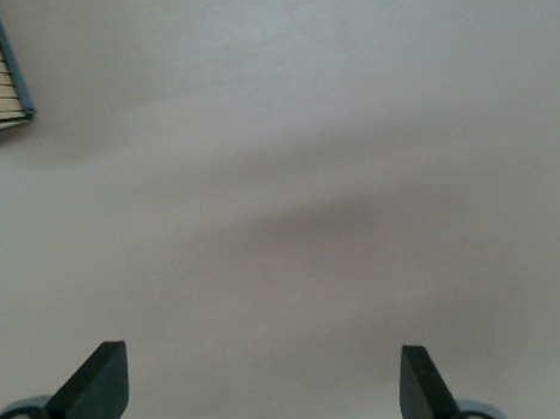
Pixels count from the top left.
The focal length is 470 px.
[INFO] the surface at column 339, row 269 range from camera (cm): 52.2
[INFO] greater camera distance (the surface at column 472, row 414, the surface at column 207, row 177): surface at column 207, row 177
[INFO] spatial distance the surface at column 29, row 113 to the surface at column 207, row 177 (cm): 19.4
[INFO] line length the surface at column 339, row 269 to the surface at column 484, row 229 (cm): 16.5
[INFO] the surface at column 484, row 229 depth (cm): 50.1
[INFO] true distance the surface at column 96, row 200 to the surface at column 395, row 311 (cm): 35.5
